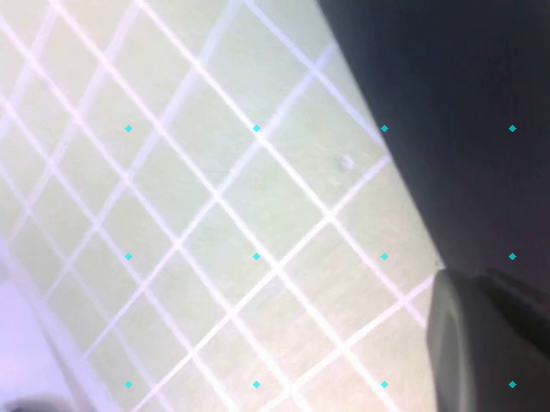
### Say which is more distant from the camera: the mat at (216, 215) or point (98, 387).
point (98, 387)

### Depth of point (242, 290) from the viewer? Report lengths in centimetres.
26.2 centimetres

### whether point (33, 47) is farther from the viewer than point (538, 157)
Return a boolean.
true

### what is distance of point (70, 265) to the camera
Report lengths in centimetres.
32.9 centimetres

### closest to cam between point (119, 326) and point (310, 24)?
point (310, 24)

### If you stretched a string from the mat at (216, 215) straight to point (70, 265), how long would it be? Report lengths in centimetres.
12.3 centimetres

